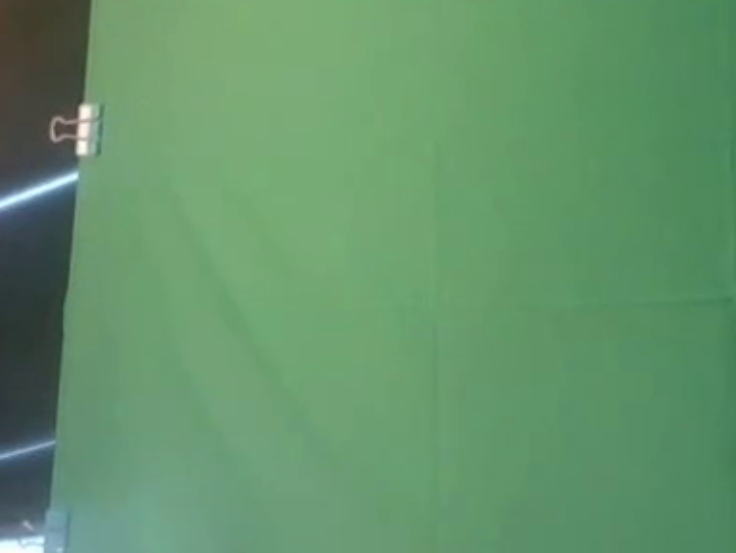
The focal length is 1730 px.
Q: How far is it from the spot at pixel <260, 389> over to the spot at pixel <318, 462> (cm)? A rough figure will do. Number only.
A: 5
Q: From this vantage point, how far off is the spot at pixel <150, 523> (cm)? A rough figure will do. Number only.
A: 98
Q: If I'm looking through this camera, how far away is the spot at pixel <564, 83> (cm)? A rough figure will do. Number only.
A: 82
